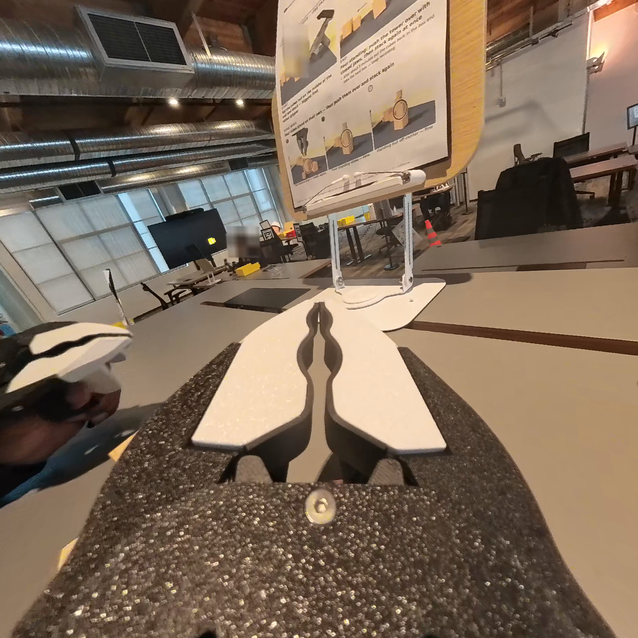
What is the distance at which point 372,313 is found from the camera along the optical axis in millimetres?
386

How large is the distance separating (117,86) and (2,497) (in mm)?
3044

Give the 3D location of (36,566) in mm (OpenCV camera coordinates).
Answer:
(-202, 176, 191)

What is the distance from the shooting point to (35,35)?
1702mm

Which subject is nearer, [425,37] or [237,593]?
[237,593]

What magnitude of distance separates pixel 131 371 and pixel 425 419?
21.47 inches

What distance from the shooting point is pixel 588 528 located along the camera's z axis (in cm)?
12.4

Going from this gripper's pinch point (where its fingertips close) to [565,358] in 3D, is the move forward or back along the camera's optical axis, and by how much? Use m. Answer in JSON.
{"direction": "forward", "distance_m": 0.072}

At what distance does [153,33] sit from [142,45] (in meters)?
0.160

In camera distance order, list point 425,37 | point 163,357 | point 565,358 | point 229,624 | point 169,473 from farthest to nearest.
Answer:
1. point 163,357
2. point 425,37
3. point 565,358
4. point 169,473
5. point 229,624

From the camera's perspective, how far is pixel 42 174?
383.3cm

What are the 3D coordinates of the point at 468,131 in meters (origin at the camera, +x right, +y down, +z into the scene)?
(0.162, -0.204, 0.290)

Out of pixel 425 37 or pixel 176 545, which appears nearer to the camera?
pixel 176 545

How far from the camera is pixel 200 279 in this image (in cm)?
437.1

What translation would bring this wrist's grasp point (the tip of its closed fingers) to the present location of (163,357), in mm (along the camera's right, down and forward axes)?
(-281, 81, 343)

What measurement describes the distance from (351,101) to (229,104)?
5296 millimetres

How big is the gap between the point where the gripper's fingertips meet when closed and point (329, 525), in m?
0.107

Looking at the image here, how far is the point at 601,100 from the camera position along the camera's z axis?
4.895 m

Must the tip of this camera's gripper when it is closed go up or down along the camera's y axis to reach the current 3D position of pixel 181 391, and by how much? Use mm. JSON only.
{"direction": "down", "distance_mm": 31}

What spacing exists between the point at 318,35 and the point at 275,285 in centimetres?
47.4

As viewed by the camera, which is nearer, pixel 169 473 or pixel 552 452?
pixel 169 473

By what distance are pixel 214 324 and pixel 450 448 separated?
1.878 feet

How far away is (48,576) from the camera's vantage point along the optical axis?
0.595ft

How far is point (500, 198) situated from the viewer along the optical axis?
2.129 m

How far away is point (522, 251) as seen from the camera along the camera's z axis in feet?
5.177

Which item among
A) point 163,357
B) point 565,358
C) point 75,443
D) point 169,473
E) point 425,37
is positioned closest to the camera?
point 169,473

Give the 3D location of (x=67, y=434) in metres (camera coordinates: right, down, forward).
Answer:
(-0.256, 0.117, 0.272)
